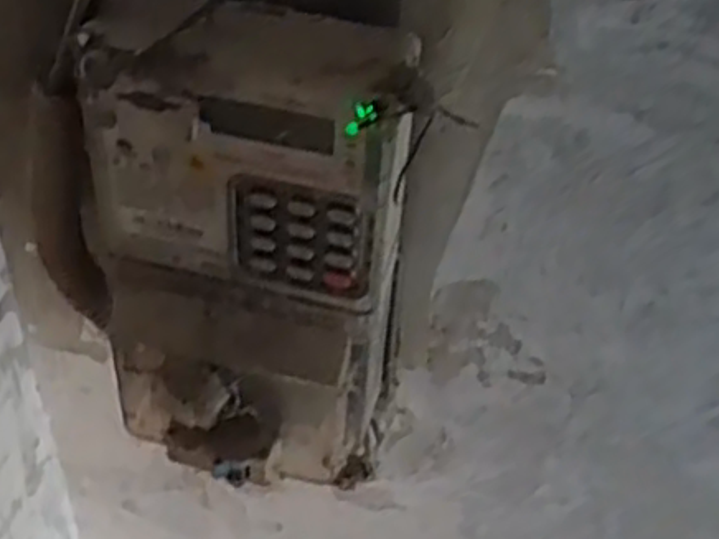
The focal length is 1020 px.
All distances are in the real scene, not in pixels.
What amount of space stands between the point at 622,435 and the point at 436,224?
5.28 inches

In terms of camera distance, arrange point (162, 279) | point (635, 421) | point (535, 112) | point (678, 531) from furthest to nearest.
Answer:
point (678, 531) > point (635, 421) > point (162, 279) > point (535, 112)

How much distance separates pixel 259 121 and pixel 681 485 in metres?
0.26

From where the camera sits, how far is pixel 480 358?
1.444 feet

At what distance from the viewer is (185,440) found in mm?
414

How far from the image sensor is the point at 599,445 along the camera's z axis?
0.46 meters

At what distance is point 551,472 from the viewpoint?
18.70 inches

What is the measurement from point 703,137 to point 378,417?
21.1 cm

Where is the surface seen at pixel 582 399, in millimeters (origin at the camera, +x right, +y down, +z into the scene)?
(96, 56, 441)

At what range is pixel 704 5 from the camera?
31.2 centimetres

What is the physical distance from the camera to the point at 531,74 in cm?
34.2

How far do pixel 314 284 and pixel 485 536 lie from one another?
21.2 cm

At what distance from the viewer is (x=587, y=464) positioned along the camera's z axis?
1.534ft

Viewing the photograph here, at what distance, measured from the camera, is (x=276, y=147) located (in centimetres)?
33.5

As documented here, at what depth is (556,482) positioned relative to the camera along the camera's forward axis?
1.566ft

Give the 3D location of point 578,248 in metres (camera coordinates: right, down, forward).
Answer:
(0.082, -0.008, 0.386)

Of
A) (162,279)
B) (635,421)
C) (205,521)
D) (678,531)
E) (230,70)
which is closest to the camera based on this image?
(230,70)

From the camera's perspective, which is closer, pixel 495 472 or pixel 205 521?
pixel 495 472

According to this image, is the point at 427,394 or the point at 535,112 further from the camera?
the point at 427,394

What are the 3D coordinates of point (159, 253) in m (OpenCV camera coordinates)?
(-0.076, -0.006, 0.381)

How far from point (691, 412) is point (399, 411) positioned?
12.8 centimetres

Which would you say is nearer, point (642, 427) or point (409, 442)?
point (642, 427)
